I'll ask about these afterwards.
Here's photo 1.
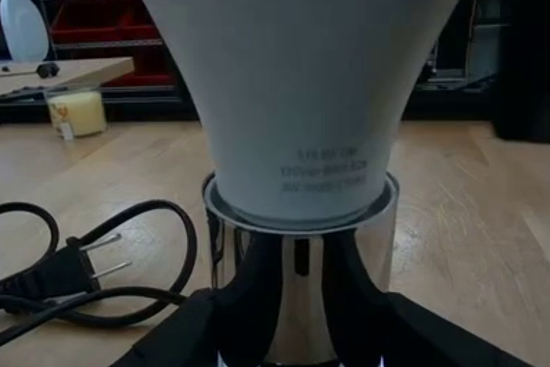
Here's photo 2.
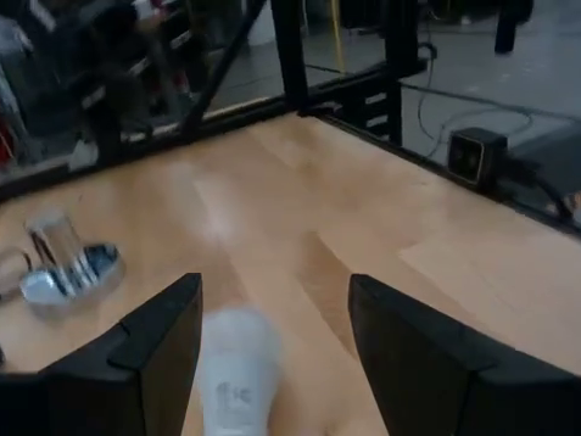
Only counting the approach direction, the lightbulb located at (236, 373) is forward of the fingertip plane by 8 centimetres.
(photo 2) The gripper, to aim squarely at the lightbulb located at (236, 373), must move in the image down.
